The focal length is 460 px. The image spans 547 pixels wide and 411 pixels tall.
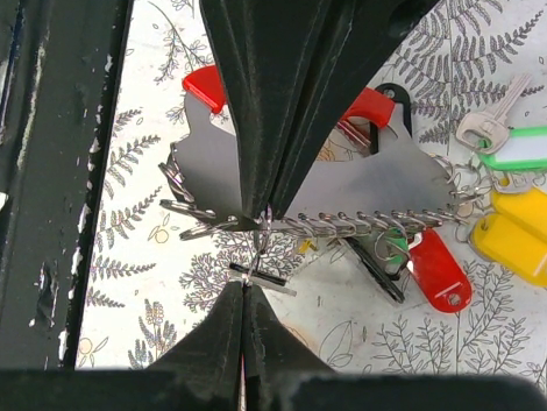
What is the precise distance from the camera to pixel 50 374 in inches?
1.29

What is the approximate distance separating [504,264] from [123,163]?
0.684ft

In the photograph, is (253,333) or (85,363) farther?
(85,363)

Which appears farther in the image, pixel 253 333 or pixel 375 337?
pixel 375 337

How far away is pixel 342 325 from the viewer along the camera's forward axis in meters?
0.235

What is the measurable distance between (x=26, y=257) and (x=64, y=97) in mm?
95

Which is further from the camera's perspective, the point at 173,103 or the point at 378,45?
the point at 173,103

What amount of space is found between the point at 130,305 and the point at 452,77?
8.40 inches

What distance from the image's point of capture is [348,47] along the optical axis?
0.358 feet

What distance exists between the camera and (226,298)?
0.126m

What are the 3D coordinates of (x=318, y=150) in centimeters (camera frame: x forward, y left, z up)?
(13.6, -1.3, 1.6)

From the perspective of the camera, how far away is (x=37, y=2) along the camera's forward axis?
0.272 metres

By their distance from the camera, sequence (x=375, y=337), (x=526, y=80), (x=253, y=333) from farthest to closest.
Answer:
(x=526, y=80), (x=375, y=337), (x=253, y=333)

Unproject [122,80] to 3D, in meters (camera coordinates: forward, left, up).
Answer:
(0.263, 0.087, 0.072)

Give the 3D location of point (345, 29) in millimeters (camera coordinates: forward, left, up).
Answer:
(106, -16, 39)

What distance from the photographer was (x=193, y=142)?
0.552 feet

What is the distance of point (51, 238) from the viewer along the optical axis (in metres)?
0.247

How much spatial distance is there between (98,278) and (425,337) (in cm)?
17.6

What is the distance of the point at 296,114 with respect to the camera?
12.6 cm

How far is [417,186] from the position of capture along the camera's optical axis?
218mm

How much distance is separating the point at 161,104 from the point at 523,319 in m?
0.224

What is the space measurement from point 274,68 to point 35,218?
0.650ft

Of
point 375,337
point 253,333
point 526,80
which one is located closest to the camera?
point 253,333
